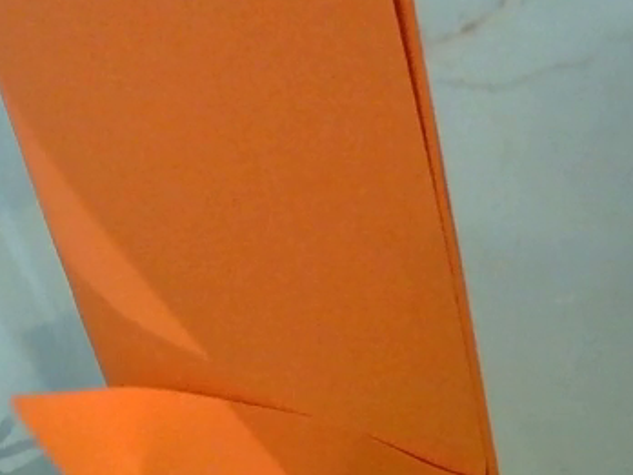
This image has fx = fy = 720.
Q1. Depth comparison between the surface at (375, 133) and the surface at (90, 33): which is farther?
A1. The surface at (90, 33) lies farther out.

Q2. Can you tell how far the surface at (246, 474) is from the camera, in m?
A2. That's 0.110 m.

Q3. Identify the one closer to the camera: the surface at (151, 24) or the surface at (481, 414).
A3. I'd say the surface at (481, 414).

Q4. camera to the surface at (282, 44) distance pls
Report lengths in m.
A4. I'd say 0.073 m.

Q5. Between the surface at (375, 133) and the surface at (246, 474), how far is it, in m?
A5. About 0.065 m, straight-line.

Q6. the camera and the surface at (453, 428) less than 0.2 m apart? Yes or no?
A6. Yes.

Q7. Determine the distance from the surface at (282, 44) to the surface at (90, 33). Report lengths in m.
A7. My estimate is 0.043 m.

